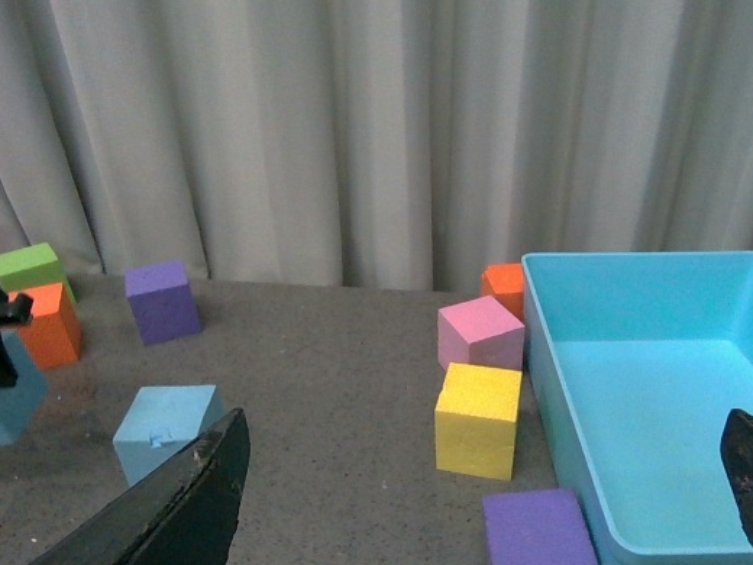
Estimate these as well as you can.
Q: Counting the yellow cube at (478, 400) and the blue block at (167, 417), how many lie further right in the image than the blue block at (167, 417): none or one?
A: One
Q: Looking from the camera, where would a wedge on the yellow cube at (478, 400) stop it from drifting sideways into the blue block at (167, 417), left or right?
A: Left
